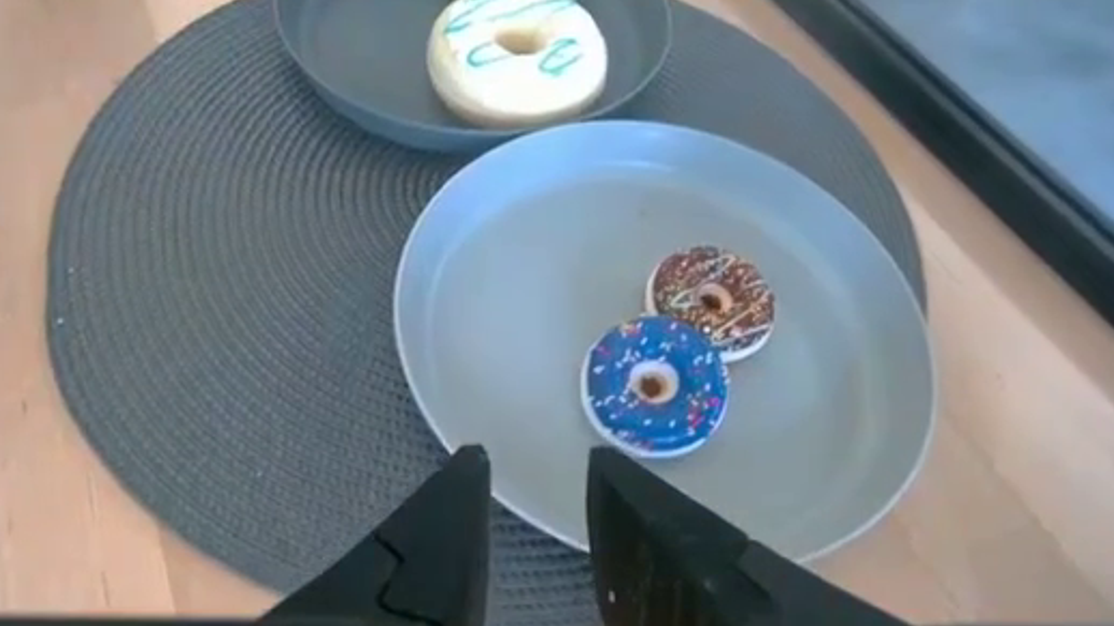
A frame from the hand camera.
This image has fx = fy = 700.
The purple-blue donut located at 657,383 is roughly 4.8 centimetres across.
